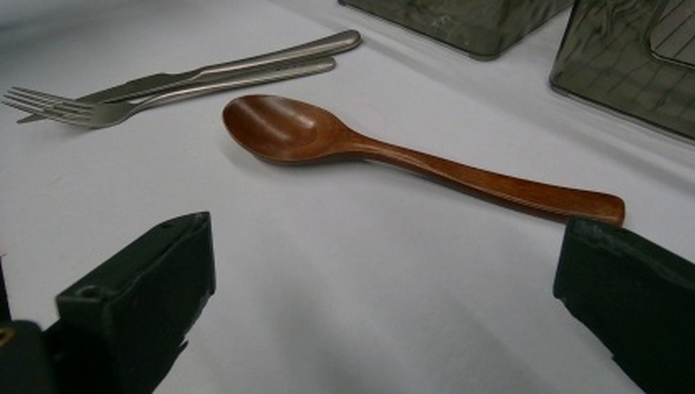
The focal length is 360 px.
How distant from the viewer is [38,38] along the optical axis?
1.047 ft

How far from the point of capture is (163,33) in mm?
292

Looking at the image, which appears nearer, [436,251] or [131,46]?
[436,251]

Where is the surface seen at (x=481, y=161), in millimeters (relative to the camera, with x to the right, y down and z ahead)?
(61, -16, 160)

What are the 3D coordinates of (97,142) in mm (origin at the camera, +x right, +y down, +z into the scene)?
(-148, -33, 210)

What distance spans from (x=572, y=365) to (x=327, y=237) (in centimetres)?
9.2

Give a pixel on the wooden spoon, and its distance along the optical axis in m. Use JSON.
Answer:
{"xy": [394, 153], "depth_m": 0.158}

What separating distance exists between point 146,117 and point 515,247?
216 mm

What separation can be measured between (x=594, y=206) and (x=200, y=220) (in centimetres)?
13.6

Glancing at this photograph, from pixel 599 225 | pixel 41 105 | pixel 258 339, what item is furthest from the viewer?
pixel 41 105

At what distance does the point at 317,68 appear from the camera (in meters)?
0.222

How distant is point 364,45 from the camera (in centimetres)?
23.6

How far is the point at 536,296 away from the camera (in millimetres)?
120

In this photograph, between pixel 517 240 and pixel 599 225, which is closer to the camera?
pixel 599 225

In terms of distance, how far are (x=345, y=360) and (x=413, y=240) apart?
2.01 inches

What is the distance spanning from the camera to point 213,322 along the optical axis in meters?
0.130

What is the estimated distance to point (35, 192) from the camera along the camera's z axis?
7.43 inches

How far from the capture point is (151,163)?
0.625 ft
